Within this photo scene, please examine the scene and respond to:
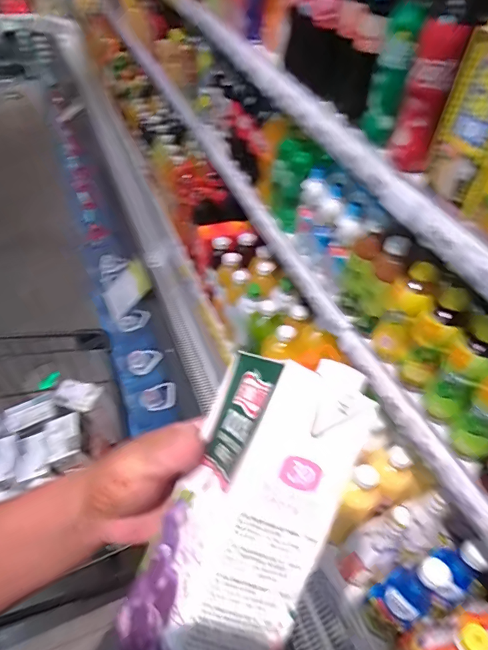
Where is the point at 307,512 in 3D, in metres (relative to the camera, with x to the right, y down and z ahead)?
(0.034, 0.099, 0.235)

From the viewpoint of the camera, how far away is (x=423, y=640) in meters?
0.718

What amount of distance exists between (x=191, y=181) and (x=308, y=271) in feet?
2.157

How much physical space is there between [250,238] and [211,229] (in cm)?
12.2

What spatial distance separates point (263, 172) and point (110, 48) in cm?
125.7

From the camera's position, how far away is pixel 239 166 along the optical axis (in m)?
1.175

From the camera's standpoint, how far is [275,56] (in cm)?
88.6

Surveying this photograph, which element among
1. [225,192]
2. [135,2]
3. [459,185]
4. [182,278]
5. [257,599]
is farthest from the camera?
[135,2]

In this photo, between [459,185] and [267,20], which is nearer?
[459,185]

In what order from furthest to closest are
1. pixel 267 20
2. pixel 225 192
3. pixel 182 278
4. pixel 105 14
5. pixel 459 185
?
1. pixel 105 14
2. pixel 182 278
3. pixel 225 192
4. pixel 267 20
5. pixel 459 185

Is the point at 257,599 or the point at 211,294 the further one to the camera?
the point at 211,294

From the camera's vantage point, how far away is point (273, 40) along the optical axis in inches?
34.78

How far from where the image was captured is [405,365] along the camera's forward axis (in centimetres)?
76.0

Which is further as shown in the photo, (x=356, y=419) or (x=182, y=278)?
(x=182, y=278)

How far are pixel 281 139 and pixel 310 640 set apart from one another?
1121mm

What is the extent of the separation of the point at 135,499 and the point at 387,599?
0.669m

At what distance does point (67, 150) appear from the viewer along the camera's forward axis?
2.095m

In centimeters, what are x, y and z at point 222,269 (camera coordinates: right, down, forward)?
(-6.2, -16.0, 127.7)

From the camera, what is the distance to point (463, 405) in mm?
653

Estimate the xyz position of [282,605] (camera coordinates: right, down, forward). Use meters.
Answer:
(0.020, 0.144, 0.229)

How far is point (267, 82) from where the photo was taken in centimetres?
92.9

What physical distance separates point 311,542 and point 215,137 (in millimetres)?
1275

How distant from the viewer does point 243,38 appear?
3.103ft
